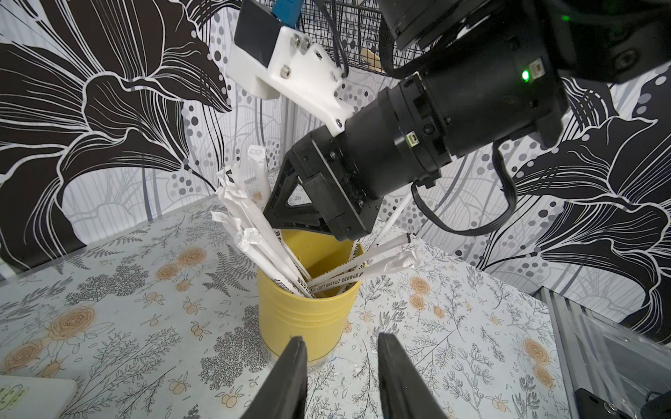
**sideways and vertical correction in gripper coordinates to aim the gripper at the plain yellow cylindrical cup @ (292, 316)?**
Move the gripper 4.5cm left and 9.6cm down.

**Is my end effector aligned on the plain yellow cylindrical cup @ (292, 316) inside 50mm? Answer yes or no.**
No

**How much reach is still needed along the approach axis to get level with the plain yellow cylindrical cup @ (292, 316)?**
That'd be 9.5cm.

